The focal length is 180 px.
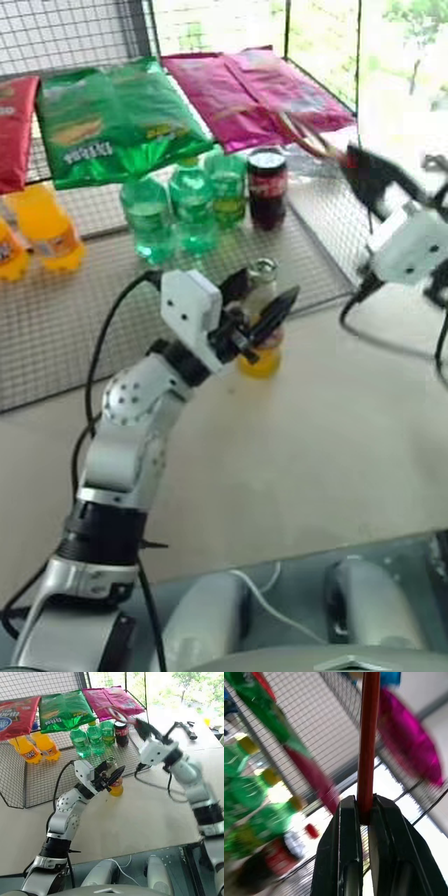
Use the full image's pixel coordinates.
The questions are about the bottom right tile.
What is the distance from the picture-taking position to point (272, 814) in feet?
1.03

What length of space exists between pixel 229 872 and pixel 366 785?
0.30 m

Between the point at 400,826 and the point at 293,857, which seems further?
the point at 293,857

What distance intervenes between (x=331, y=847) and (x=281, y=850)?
266mm

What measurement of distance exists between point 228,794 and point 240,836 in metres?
0.08

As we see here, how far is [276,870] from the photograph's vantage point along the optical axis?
300 millimetres

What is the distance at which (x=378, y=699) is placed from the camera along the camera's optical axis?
81 mm

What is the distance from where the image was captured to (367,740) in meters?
0.08

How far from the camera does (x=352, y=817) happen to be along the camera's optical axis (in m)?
0.07

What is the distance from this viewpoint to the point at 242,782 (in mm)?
285

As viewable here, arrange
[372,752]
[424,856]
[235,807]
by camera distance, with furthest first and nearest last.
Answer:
[235,807], [372,752], [424,856]

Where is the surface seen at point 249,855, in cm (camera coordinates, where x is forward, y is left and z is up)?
(32.0, 15.0, -12.3)

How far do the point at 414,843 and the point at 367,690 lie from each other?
66 millimetres

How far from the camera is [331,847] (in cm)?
6.4

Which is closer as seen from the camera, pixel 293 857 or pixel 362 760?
pixel 362 760

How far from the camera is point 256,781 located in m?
0.29

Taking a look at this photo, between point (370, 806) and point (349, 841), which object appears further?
point (370, 806)

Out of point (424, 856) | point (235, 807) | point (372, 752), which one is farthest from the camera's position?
point (235, 807)

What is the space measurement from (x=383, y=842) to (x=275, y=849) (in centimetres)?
27.9

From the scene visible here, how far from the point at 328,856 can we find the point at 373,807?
0.03 m

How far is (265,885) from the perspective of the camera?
304 mm

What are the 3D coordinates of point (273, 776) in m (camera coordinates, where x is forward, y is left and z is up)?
(0.292, 0.098, 0.012)

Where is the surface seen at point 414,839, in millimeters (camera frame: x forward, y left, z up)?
(64, -28, -20)
